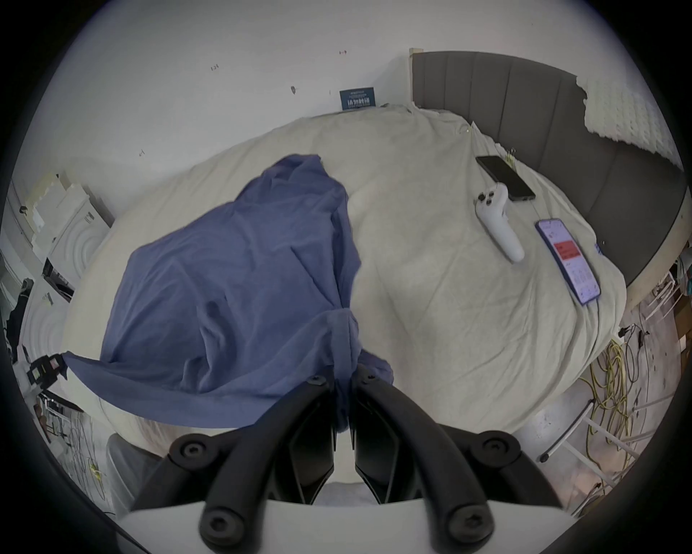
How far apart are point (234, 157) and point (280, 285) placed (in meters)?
0.706

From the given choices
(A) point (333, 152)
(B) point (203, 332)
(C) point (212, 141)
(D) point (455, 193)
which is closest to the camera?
(B) point (203, 332)

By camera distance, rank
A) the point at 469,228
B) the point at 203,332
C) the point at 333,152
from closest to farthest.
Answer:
the point at 203,332
the point at 469,228
the point at 333,152

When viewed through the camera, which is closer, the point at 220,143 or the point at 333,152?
the point at 333,152

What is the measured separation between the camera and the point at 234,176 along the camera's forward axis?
0.493 meters

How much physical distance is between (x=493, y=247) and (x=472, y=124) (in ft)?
1.661

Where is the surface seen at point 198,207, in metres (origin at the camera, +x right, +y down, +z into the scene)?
(-0.394, -0.185, 0.433)

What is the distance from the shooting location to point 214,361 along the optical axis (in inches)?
7.59

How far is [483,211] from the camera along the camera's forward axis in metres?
0.260

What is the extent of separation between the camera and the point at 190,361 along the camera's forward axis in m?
0.206

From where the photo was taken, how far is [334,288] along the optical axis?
0.231m

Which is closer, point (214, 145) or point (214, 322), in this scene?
point (214, 322)

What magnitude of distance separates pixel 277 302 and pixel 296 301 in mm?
24

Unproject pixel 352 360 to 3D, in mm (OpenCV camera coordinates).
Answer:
(3, 46, 108)

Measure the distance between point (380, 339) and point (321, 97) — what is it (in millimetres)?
1118

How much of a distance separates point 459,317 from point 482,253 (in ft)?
0.348

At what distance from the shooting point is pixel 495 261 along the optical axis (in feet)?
0.763

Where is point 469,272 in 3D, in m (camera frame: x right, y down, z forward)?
(0.157, -0.007, 0.231)

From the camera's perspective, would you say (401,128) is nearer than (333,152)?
No

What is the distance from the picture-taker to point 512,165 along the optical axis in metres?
0.321

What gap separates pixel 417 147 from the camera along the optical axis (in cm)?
40.1

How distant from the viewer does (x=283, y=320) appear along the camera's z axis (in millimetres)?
223

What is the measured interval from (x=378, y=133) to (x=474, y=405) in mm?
632
